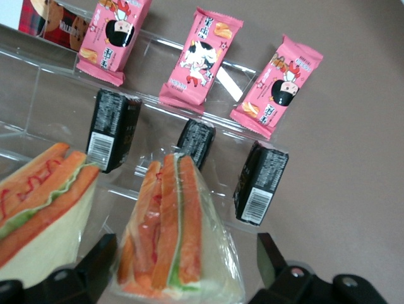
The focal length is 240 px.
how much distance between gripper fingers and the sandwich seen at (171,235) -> 0.024 m.
